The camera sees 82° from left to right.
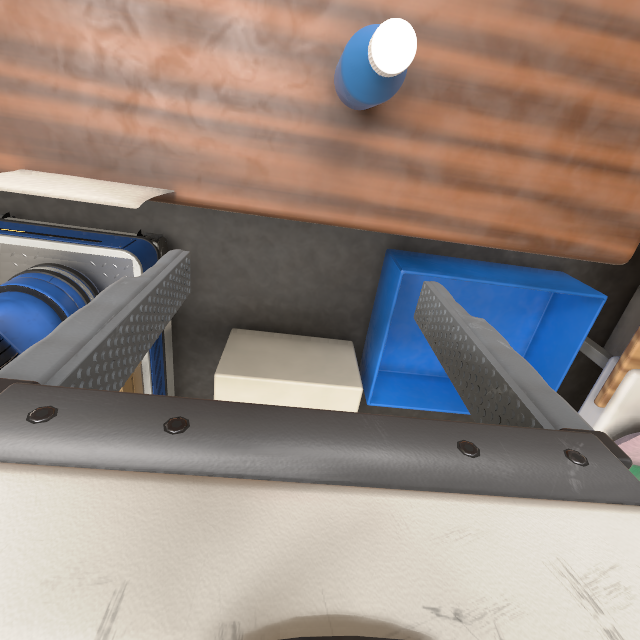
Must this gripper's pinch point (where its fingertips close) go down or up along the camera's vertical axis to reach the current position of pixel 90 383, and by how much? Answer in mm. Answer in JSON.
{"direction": "down", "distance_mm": 37}

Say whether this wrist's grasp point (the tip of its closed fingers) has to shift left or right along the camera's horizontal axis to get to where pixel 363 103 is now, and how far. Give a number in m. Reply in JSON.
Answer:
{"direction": "right", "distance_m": 0.047}

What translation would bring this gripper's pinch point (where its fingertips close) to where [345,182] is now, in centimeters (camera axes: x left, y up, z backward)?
(-3.9, 15.4, -25.5)

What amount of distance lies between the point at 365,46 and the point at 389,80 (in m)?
0.030

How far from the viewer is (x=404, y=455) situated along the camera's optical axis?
0.071m

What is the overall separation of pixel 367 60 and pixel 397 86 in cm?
4.9

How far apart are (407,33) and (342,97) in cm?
15.1

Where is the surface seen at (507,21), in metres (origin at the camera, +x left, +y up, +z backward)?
(-0.201, 0.320, -0.393)

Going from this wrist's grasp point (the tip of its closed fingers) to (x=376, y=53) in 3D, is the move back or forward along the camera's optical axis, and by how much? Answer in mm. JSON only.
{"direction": "forward", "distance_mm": 47}

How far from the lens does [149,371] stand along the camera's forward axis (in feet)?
3.688

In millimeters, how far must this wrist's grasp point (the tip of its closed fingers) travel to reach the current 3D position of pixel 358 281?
1103

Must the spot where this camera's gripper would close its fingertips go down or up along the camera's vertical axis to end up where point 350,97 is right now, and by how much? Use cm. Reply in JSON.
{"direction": "up", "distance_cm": 19.3}

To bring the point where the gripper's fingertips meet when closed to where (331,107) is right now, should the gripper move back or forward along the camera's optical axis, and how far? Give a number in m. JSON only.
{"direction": "forward", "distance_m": 0.217}

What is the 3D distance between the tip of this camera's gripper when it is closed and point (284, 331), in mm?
1178

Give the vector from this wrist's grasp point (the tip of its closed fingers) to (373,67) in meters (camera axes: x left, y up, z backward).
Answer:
(-0.046, 0.166, -0.061)

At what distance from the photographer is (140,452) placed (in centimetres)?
6.3

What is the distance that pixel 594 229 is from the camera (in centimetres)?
50.0

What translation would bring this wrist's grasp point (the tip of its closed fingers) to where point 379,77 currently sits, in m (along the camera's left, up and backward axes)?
(-0.054, 0.173, -0.083)

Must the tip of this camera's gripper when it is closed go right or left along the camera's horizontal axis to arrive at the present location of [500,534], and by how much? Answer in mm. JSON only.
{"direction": "right", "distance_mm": 35}

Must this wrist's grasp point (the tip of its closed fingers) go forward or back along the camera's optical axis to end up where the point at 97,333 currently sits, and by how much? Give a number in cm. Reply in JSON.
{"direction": "back", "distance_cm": 9.4}
